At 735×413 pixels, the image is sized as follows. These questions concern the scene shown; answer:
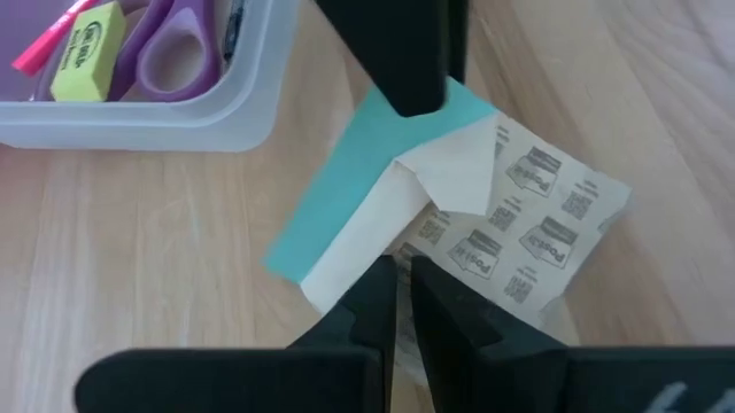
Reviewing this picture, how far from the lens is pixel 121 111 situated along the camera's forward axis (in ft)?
0.39

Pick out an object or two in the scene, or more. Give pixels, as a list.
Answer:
- clear case (173,119)

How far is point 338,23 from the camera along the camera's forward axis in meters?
0.08

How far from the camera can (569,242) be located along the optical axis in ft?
0.32

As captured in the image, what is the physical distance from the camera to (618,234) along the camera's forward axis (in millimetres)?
95

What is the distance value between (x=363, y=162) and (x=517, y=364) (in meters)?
0.08

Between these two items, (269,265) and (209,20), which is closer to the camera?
(269,265)

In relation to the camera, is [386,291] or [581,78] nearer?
[386,291]

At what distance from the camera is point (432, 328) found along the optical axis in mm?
82

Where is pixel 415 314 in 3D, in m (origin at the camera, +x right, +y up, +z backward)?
(0.012, -0.028, -0.099)

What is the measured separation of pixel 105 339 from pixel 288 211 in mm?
72

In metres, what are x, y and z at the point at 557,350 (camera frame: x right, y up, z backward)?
(0.019, -0.014, -0.037)

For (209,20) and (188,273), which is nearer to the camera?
(188,273)

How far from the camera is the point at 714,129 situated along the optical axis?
0.322 feet

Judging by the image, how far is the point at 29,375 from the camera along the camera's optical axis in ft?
0.40

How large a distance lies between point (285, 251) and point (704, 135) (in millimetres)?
120

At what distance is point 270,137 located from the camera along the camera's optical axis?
0.410 feet

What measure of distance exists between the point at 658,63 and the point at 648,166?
33 millimetres
